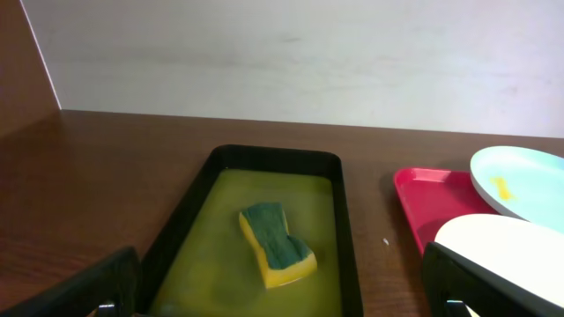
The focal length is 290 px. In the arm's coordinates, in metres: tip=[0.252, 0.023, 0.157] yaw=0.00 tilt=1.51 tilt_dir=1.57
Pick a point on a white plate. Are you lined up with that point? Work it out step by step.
White plate: pixel (511, 246)
Where the gripper would land if it went straight down: below the image
Error right in the image ≈ 0.271 m
Error up in the image ≈ 0.167 m
Image right, in the arm's axes = (cos(yaw), sin(yaw)) = (cos(0.00), sin(0.00)) = (1.000, 0.000)
Image up, in the arm's axes = (-sin(yaw), cos(yaw)) = (0.000, 1.000)
Move = error right × image right + error up × image up = 0.271 × (1.000, 0.000) + 0.167 × (0.000, 1.000) = (0.271, 0.167) m
New position = tip + move = (0.252, 0.023) + (0.271, 0.167) = (0.523, 0.190) m
Distance to move = √(0.271² + 0.167²) = 0.318 m
Lined up (within 0.02 m)? 0.318 ≥ 0.02, so no
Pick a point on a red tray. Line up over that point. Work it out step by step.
Red tray: pixel (427, 198)
Where the gripper would land if it went straight down: below the image
Error right in the image ≈ 0.213 m
Error up in the image ≈ 0.258 m
Image right, in the arm's axes = (cos(yaw), sin(yaw)) = (cos(0.00), sin(0.00)) = (1.000, 0.000)
Image up, in the arm's axes = (-sin(yaw), cos(yaw)) = (0.000, 1.000)
Move = error right × image right + error up × image up = 0.213 × (1.000, 0.000) + 0.258 × (0.000, 1.000) = (0.213, 0.258) m
New position = tip + move = (0.252, 0.023) + (0.213, 0.258) = (0.465, 0.281) m
Distance to move = √(0.213² + 0.258²) = 0.335 m
Lined up to begin with (within 0.02 m)? 0.335 ≥ 0.02, so no
